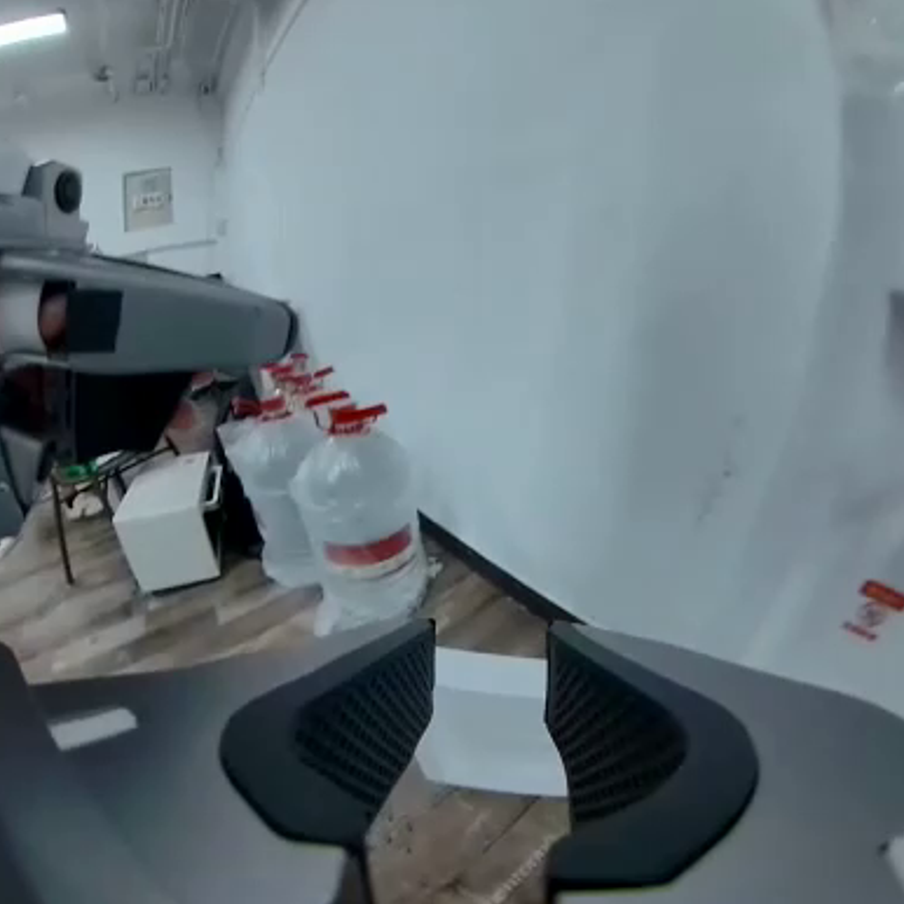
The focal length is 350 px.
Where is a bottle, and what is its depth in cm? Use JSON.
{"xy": [354, 485], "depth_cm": 65.7}
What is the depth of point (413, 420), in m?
0.948
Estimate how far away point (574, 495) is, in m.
0.634
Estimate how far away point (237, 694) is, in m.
0.055
